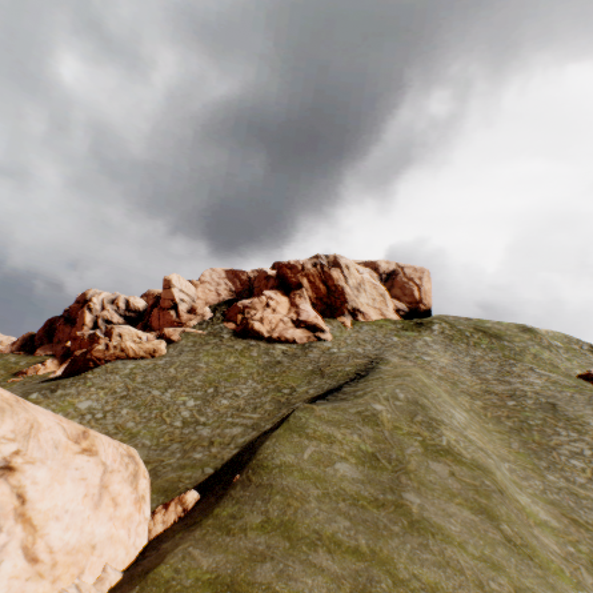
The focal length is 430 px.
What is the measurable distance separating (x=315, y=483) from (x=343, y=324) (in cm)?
4509

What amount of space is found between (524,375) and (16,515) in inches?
1915

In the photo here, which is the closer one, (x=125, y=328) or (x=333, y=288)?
(x=125, y=328)

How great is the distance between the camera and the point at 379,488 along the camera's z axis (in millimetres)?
16830

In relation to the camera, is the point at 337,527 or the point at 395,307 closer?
the point at 337,527

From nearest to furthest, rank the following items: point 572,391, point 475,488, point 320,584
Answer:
1. point 320,584
2. point 475,488
3. point 572,391

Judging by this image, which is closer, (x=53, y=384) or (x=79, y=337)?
(x=53, y=384)

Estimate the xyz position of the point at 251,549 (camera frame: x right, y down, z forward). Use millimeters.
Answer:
(-1393, 7676, 12317)

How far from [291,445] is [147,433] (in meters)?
16.2

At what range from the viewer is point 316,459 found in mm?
18228

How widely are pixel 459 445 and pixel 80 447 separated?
17.7 metres

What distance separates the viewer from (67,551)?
1110cm

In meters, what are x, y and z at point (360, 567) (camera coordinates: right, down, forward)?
(1.76, 7.67, 11.83)

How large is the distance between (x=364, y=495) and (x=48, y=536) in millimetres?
10955

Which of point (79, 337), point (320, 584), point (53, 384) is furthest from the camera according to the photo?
point (79, 337)

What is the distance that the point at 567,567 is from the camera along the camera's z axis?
16246 mm

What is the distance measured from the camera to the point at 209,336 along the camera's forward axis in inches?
2135

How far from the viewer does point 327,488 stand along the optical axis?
52.9ft

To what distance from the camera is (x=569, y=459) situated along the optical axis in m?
27.9

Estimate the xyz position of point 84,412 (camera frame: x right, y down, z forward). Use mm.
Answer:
(-17397, 9577, 32634)

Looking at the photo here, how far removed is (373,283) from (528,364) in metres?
24.1

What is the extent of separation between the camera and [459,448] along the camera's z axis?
21667 mm

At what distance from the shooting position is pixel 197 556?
11950 millimetres
